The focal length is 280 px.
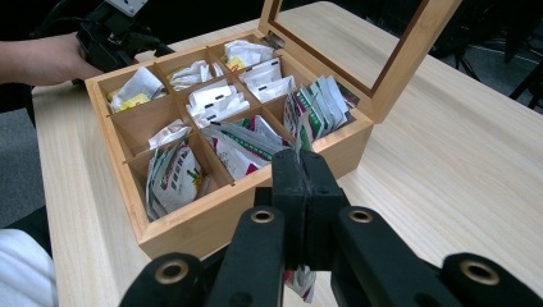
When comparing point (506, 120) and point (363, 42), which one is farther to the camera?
point (363, 42)

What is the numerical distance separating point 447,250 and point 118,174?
309 millimetres

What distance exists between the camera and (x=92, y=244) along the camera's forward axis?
269mm

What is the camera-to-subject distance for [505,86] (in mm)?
1484

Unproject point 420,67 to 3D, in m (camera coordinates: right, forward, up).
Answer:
(0.252, 0.466, 0.145)

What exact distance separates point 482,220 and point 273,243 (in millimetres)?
316

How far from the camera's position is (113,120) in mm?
282

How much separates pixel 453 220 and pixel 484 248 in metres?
0.034

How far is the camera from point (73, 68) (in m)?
0.360

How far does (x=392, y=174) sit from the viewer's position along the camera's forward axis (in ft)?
1.059

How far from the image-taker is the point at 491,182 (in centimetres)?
31.6

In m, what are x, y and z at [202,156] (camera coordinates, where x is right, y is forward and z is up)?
(-0.069, 0.283, -0.004)

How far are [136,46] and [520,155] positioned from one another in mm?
533

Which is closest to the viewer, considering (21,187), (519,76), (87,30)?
(87,30)

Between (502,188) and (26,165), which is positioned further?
(26,165)

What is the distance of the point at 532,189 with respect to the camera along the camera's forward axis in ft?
1.016

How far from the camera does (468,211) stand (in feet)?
0.959
